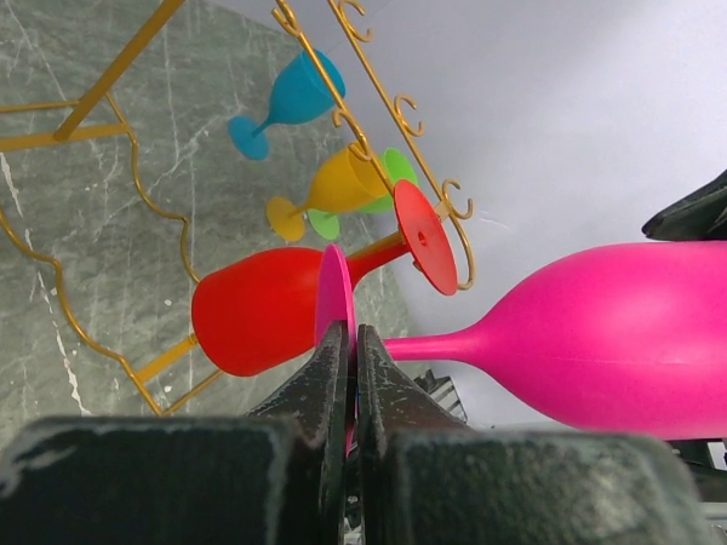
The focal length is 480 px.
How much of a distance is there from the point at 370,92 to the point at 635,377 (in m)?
0.886

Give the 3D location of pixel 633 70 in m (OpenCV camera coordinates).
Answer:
(0.400, -0.300, 0.700)

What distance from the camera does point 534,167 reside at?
79.3 centimetres

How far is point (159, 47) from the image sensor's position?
2.113 ft

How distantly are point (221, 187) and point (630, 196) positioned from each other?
1.998ft

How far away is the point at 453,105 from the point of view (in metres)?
0.856

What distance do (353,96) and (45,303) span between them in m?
0.724

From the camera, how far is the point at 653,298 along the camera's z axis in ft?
0.527

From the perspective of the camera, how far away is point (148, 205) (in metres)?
0.543

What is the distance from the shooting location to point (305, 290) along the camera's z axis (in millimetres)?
298

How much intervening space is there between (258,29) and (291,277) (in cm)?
72.1

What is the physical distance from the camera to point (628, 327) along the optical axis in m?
0.160

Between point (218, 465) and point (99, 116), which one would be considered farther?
point (99, 116)

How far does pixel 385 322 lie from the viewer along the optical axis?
0.835 m

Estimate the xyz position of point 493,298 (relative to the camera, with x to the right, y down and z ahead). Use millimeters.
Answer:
(236, 47, 861)

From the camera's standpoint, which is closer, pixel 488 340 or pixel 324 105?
pixel 488 340

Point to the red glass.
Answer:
[258,326]

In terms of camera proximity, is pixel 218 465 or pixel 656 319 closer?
pixel 218 465
